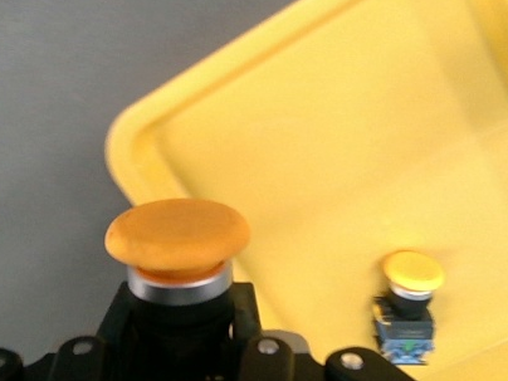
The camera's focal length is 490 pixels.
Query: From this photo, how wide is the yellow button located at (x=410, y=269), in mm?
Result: 39 millimetres
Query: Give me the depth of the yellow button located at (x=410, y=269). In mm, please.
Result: 334 millimetres
